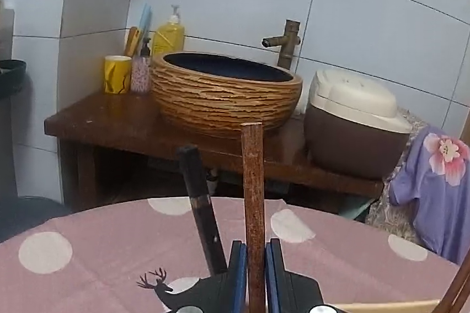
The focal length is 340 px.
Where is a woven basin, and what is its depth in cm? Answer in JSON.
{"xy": [225, 93], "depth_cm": 67.8}
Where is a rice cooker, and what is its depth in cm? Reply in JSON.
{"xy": [355, 124], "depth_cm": 63.1}
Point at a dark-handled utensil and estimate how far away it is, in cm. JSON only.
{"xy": [201, 201], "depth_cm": 13.0}
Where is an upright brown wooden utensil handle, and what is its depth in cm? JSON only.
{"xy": [253, 190], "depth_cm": 11.8}
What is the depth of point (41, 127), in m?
0.746
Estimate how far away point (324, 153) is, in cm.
70.0
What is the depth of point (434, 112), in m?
1.118
